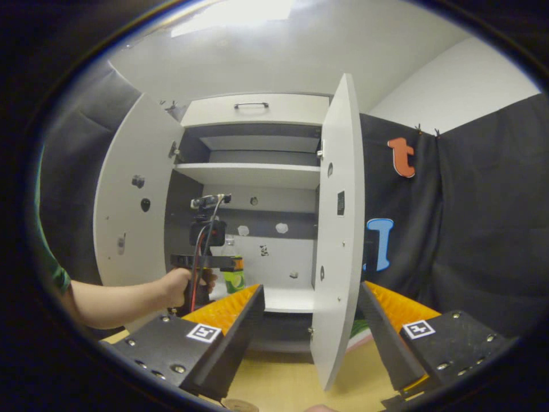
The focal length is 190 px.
* **the point at (180, 189) camera distance:** 59.1 cm
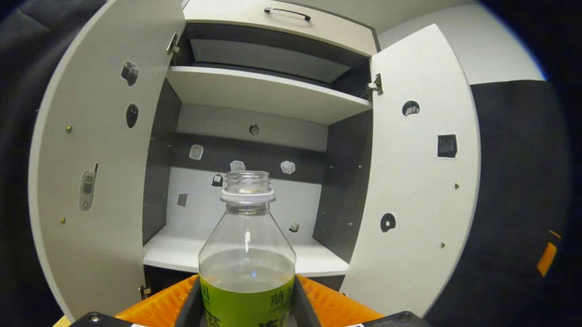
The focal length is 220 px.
* **the cabinet near (256, 92) camera distance:** 49.6 cm
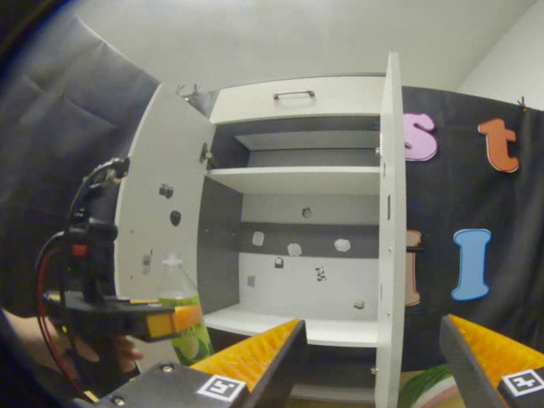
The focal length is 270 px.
* **the point at (495, 164) camera distance:** 70.5 cm
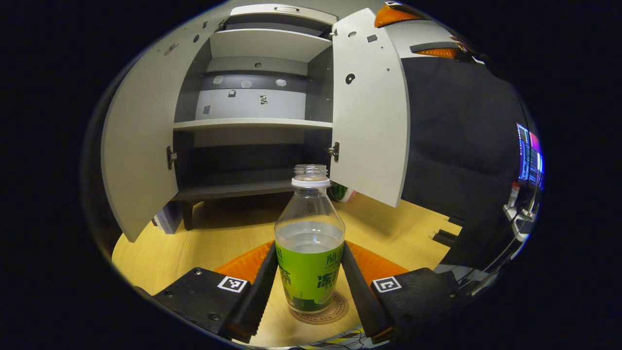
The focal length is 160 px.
* **the cabinet near (252, 124) camera distance:** 36.4 cm
